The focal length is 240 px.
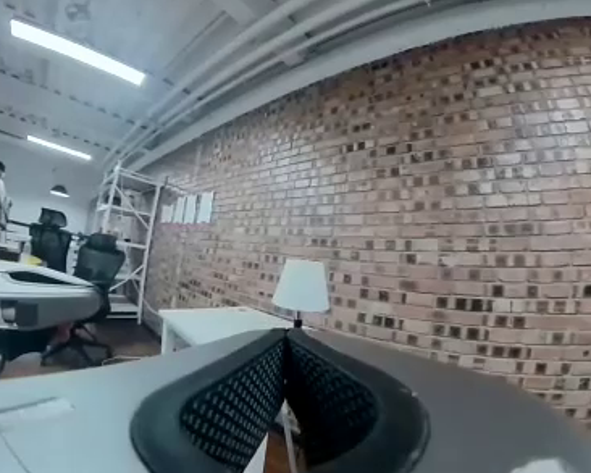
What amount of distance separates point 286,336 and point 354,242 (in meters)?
1.162

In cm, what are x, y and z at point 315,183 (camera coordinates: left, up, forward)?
(-12.2, 31.7, 142.3)

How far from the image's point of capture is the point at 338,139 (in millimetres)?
1366

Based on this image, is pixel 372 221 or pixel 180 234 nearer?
pixel 372 221

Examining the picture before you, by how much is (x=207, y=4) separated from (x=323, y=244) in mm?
2060

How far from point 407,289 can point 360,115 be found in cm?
98.1

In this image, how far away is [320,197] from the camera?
1391mm

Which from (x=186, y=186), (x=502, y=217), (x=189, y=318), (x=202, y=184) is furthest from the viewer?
(x=186, y=186)

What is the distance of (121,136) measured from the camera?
12.289 feet

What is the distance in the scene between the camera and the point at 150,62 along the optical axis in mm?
1996

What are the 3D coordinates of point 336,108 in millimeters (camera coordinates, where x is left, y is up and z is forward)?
(-266, 801, 1402)

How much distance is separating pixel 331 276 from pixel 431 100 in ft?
3.469

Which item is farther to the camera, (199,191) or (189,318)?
(199,191)

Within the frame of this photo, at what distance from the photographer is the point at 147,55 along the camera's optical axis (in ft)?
6.222

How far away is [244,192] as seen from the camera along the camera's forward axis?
1.823m

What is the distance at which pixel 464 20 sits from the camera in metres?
0.910

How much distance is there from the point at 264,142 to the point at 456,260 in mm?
1500

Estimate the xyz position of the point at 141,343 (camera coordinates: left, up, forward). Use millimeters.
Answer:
(1599, -1155, 2222)

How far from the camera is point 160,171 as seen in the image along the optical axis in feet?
10.041

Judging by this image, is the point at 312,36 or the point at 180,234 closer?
the point at 312,36

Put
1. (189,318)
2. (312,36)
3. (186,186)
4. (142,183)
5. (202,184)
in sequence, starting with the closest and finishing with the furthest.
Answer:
(189,318), (312,36), (202,184), (186,186), (142,183)

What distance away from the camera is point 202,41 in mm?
1754

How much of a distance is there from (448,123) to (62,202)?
6.921m
